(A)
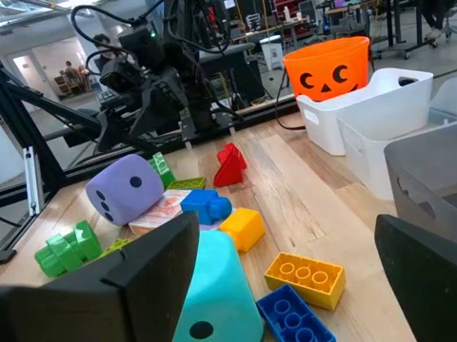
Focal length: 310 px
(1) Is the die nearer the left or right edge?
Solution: left
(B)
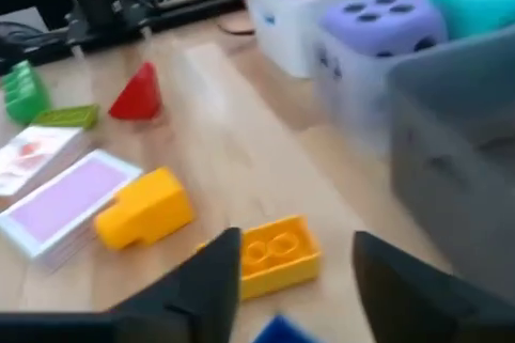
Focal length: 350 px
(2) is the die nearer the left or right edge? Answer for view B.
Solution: right
